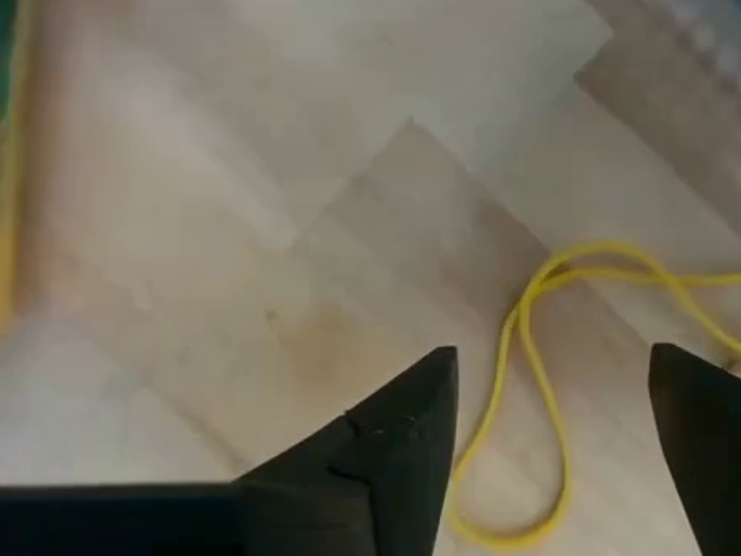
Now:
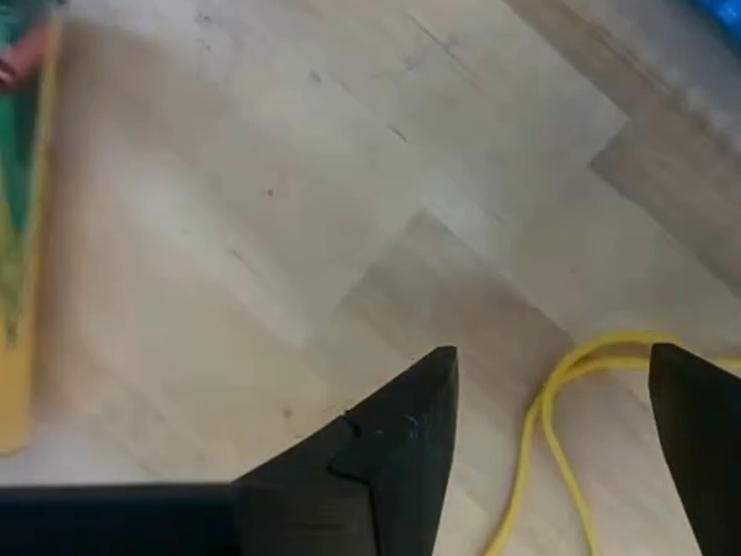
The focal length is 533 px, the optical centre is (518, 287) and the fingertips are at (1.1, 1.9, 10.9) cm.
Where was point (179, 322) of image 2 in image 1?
[162, 223]
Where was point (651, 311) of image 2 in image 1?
[626, 223]
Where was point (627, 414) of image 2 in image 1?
[600, 321]
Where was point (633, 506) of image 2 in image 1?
[606, 412]
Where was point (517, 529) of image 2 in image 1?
[492, 434]
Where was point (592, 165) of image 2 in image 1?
[578, 79]
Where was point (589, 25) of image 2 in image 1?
out of view
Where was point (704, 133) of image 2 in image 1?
[688, 51]
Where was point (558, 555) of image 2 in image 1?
[532, 459]
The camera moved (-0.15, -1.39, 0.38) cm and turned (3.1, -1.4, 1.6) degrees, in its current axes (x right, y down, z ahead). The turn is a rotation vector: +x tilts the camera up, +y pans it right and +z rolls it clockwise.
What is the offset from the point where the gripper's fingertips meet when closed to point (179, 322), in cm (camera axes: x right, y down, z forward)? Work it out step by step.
Match in image 1: (162, 223)
Lens distortion: small
With the camera's turn undone = (162, 223) rotated by (-3.1, 1.4, -1.6) degrees = (181, 262)
Parallax in y = 262 - 322 = -60 px
Pixels from centre = 262 - 287 = -25 px
Depth = (focal length * move down - pixels from centre * move ahead) / parallax = (533 * (-1.39) - (-25) * 0.38) / (-60) = (-740.87 - (-9.5)) / (-60) = -731.37 / (-60) = 12.2 cm
Right of the camera = (x - centre x) * depth / focal length = (179 - 518) * 12.2 / 533 = -7.8 cm
Down from the camera = (y - centre y) * depth / focal length = (322 - 287) * 12.2 / 533 = 0.8 cm
From the fingertips = (right, down, depth) - fingertips = (-7.8, 0.8, 12.2) - (1.1, 1.9, 10.9) = (-8.9, -1.1, 1.3) cm
Between the fingers? no
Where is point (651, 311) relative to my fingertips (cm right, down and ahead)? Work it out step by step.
Match in image 1: (626, 223)
Lens distortion: small
With the camera's turn undone = (626, 223) rotated by (-3.1, 1.4, -1.6) degrees = (638, 249)
Parallax in y = 249 - 311 = -62 px
Pixels from centre = 249 - 287 = -38 px
Depth = (focal length * move down - pixels from centre * move ahead) / parallax = (533 * (-1.39) - (-38) * 0.38) / (-62) = (-740.87 - (-14.44)) / (-62) = -726.43 / (-62) = 11.7 cm
Right of the camera = (x - centre x) * depth / focal length = (651 - 518) * 11.7 / 533 = 2.9 cm
Down from the camera = (y - centre y) * depth / focal length = (311 - 287) * 11.7 / 533 = 0.5 cm
From the fingertips = (right, down, depth) - fingertips = (2.9, 0.5, 11.7) - (1.1, 1.9, 10.9) = (1.8, -1.4, 0.8) cm
Between the fingers? maybe
